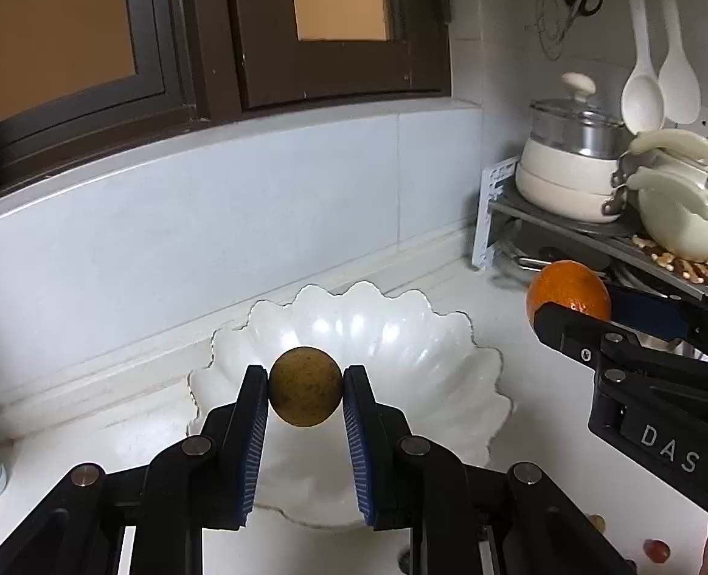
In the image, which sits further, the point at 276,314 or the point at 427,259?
the point at 427,259

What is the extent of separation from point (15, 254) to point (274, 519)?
33.6 centimetres

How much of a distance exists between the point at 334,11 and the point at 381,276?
373 millimetres

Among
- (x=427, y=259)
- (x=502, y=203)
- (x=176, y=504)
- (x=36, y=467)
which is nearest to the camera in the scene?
(x=176, y=504)

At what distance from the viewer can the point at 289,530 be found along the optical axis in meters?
0.257

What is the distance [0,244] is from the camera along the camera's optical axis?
8.83 inches

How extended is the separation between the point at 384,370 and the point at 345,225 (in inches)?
7.23

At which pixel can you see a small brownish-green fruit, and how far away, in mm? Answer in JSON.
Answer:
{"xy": [306, 394], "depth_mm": 113}

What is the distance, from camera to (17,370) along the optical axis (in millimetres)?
276

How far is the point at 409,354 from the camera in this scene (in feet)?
1.318

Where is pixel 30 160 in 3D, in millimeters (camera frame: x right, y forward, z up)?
(-376, 298, 152)

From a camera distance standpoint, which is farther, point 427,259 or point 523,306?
point 427,259

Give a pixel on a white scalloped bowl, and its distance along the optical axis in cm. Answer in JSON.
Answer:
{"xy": [437, 354], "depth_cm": 38.3}

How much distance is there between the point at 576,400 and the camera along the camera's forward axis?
35.6 centimetres

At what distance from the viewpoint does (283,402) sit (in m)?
0.113

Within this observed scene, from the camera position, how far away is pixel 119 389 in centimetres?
35.2

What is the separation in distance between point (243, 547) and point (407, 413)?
7.81 inches

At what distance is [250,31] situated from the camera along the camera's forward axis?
1.107 feet

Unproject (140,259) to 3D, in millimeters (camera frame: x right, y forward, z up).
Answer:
(-209, 326, 28)
